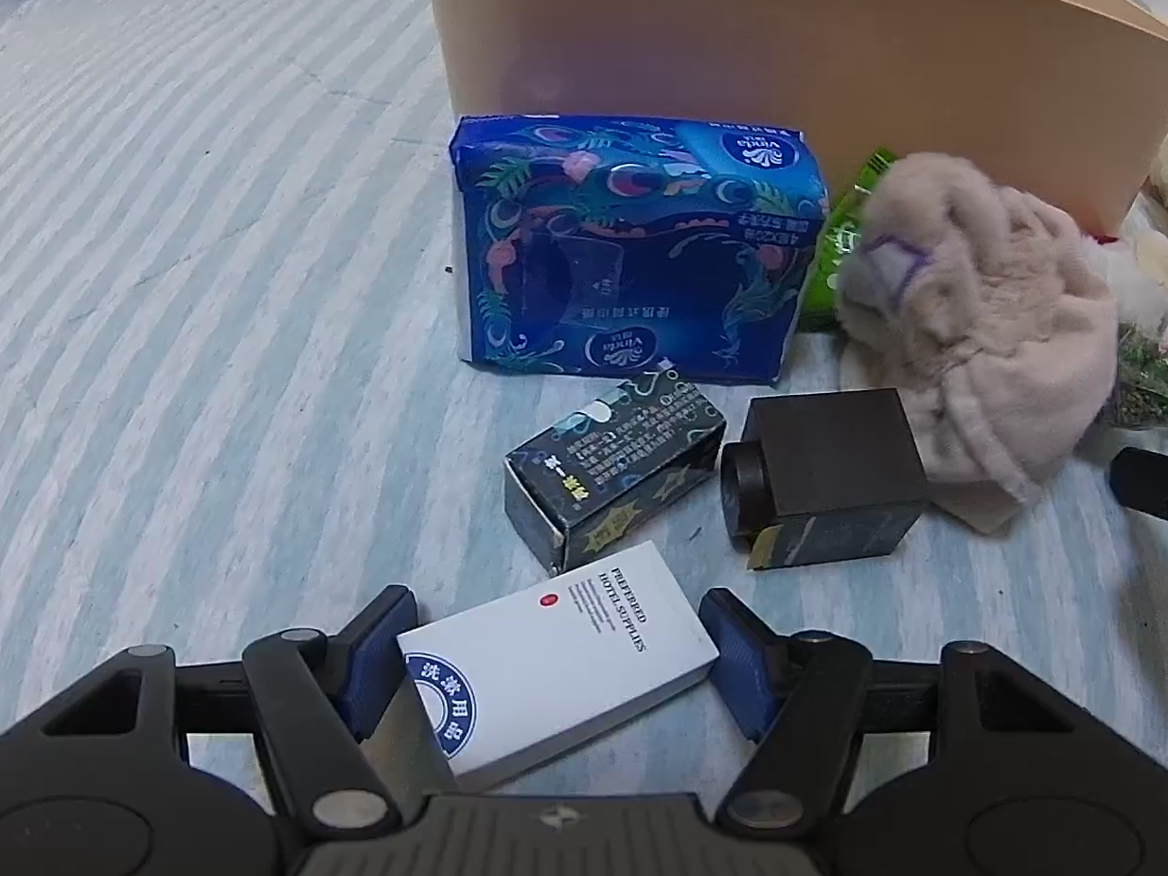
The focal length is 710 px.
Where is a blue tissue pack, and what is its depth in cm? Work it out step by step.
Pixel: (613, 246)
Opposite edges: (454, 237), (812, 256)
Size in the image = sqrt((812 - 454)**2 + (256 - 237)**2) = 359 px
Physical size ~ 8.8 cm
Distance from the camera = focal length * physical size / size in the image = 710 * 8.8 / 359 = 17.4 cm
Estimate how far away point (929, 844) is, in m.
0.05
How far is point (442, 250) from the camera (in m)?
0.23
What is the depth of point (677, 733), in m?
0.14
